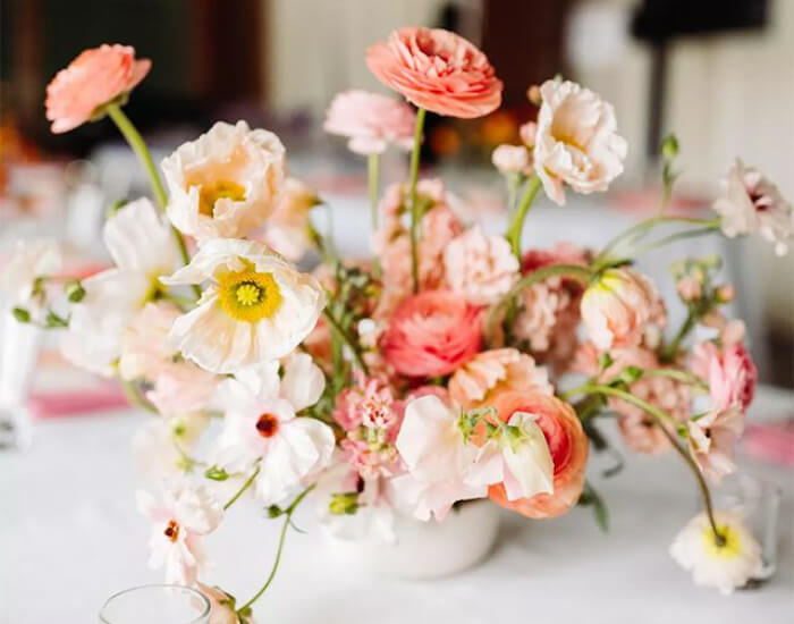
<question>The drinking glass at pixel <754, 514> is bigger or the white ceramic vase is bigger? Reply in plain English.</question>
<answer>The white ceramic vase is larger.</answer>
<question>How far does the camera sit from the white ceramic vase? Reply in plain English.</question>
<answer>I'd say 1.26 m.</answer>
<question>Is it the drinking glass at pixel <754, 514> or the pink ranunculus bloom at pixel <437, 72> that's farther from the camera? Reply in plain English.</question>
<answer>The farther one is the drinking glass.</answer>
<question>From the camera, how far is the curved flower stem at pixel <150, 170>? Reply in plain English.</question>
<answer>Around 1.21 m.</answer>
